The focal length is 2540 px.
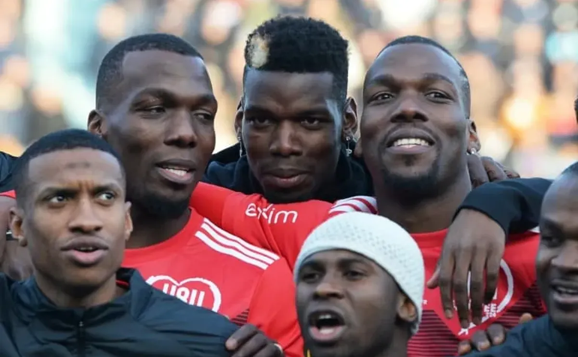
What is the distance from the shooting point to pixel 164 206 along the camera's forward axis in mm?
7805

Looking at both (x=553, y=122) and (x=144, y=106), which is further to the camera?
(x=553, y=122)

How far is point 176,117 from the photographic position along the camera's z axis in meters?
7.86

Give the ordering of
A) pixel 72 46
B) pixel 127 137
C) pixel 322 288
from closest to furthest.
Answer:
1. pixel 322 288
2. pixel 127 137
3. pixel 72 46

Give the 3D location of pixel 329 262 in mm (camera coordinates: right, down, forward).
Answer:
(104, 216, 6559)

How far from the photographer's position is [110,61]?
8281 millimetres

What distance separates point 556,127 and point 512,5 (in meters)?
0.92

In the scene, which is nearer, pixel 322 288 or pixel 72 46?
pixel 322 288

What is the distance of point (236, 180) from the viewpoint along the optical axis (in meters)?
8.80

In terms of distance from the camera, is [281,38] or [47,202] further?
[281,38]

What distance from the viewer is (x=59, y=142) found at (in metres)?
6.90

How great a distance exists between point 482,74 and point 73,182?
10.4 meters

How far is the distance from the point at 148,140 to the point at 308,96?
2.24ft

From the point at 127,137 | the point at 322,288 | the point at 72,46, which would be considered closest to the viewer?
the point at 322,288

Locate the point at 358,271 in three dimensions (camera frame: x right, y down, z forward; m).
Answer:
(0.18, 0.24, 6.54)

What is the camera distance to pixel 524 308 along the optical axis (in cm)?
734

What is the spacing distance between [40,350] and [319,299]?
28.1 inches

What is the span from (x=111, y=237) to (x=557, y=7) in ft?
36.1

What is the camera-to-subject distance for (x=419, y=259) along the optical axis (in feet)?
22.2

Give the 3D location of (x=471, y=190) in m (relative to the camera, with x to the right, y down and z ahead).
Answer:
(0.57, 0.04, 7.93)

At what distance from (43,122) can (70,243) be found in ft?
32.1

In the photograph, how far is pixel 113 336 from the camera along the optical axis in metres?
6.41

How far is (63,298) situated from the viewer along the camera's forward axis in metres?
6.66
